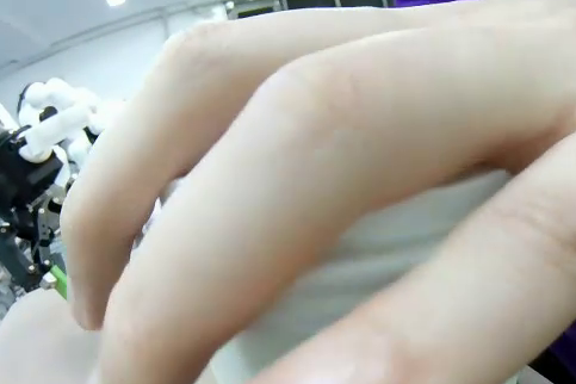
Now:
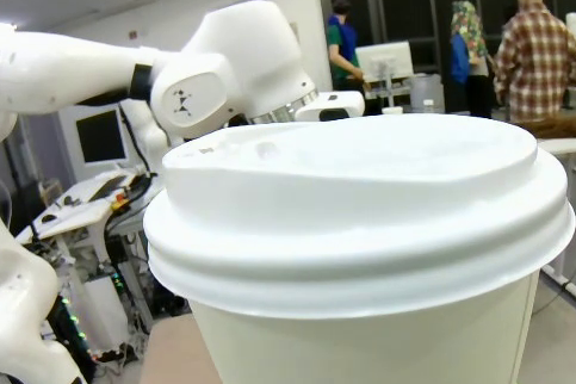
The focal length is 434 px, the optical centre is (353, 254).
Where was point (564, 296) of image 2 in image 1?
hidden
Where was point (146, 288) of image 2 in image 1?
hidden
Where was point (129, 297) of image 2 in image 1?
hidden
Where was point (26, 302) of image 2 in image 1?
out of view
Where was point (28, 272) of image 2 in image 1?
out of view
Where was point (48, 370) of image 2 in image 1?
out of view
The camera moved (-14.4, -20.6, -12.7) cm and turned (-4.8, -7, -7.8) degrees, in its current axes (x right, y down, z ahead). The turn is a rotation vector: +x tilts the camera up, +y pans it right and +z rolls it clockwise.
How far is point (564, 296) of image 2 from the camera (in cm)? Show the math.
Match in image 1: hidden, so can't triangulate
Depth by eye ≈ 219.9 cm
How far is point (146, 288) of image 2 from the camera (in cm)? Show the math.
Match in image 1: hidden, so can't triangulate
Depth by eye ≈ 218.2 cm
